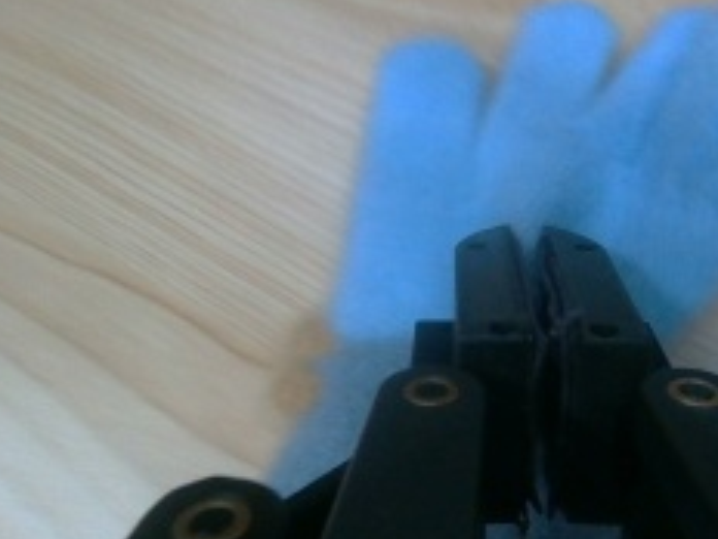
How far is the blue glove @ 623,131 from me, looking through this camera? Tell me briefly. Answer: Maybe 10.6 centimeters.
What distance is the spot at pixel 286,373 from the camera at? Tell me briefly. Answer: Close to 12.5 centimeters.
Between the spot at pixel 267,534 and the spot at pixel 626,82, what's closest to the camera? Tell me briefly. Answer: I'd say the spot at pixel 267,534.
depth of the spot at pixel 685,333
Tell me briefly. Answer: I'd estimate 9.7 centimeters.
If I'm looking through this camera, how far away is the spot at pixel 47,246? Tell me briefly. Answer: Estimated at 14.6 centimeters.
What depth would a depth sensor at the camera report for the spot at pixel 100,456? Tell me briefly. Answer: 12.7 centimeters.
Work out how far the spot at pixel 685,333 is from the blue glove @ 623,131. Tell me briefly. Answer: That's roughly 3.5 centimeters.
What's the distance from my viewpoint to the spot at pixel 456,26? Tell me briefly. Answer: About 14.4 centimeters.
